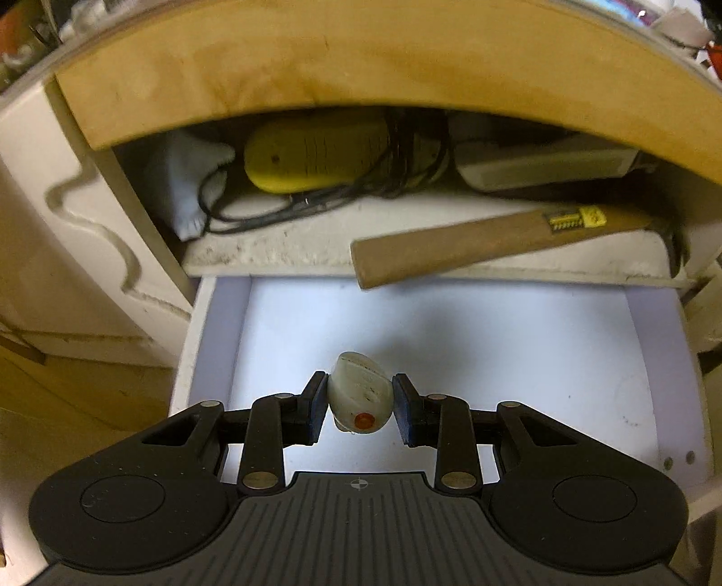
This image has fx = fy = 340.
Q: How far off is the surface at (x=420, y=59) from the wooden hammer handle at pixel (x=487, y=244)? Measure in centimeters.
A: I'd say 12.9 cm.
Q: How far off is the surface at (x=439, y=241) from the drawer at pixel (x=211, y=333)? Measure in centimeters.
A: I'd say 16.6 cm.
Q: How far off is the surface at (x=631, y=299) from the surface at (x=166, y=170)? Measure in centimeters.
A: I'd say 44.0 cm.
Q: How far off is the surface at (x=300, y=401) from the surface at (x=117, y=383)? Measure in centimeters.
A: I'd say 38.8 cm.
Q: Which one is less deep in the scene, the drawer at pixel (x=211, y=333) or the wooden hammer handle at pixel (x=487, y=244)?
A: Looks like the wooden hammer handle.
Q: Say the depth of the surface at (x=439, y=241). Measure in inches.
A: About 7.6 in from the camera.
